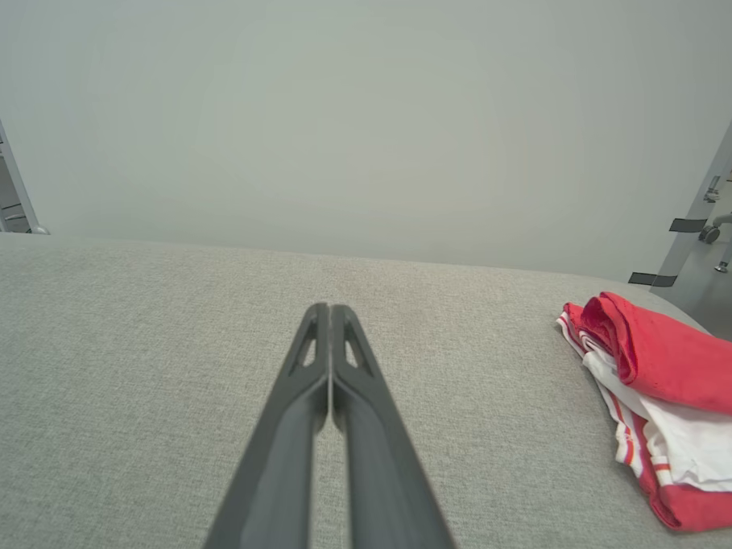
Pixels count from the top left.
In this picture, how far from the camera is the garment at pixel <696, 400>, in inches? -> That's 10.7 in.
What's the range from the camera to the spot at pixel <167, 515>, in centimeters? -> It's about 19.9 cm away.
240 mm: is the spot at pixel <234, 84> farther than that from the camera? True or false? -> true
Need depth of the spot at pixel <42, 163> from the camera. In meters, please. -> About 0.710 m from the camera.
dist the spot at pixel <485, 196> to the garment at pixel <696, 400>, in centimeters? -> It's about 42.4 cm.
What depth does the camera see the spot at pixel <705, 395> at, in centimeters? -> The depth is 27.5 cm.
